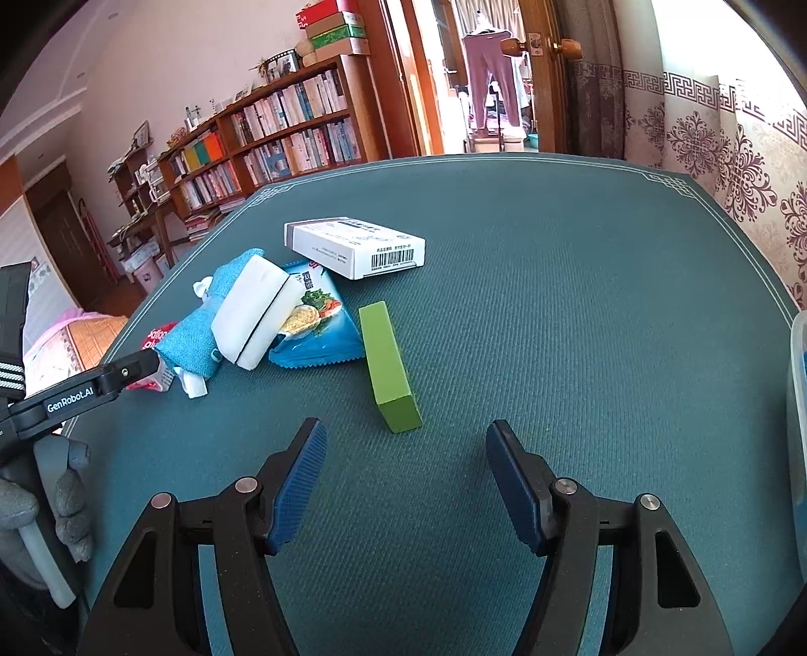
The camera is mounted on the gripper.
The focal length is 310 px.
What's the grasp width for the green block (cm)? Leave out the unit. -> 1.4
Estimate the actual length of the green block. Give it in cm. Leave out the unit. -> 6.5
